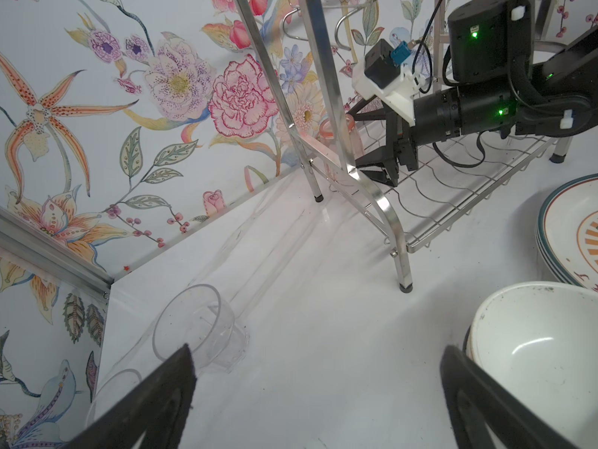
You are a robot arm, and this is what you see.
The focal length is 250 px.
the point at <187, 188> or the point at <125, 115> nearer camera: point at <125, 115>
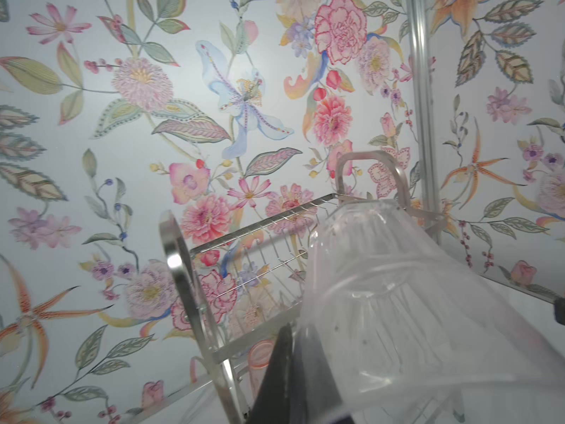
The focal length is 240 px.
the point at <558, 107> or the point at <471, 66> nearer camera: point at <558, 107>
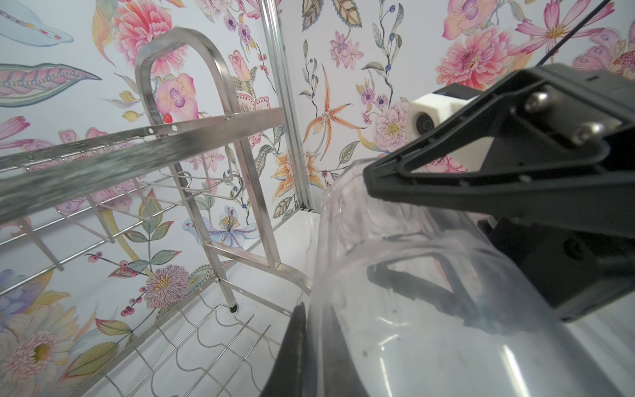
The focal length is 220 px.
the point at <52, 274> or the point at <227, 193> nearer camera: point at <52, 274>
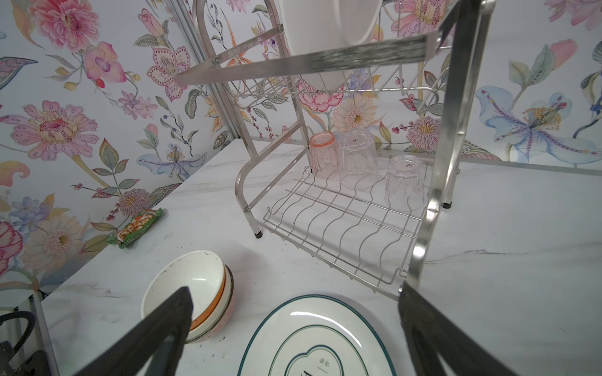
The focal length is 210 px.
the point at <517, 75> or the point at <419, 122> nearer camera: point at <517, 75>
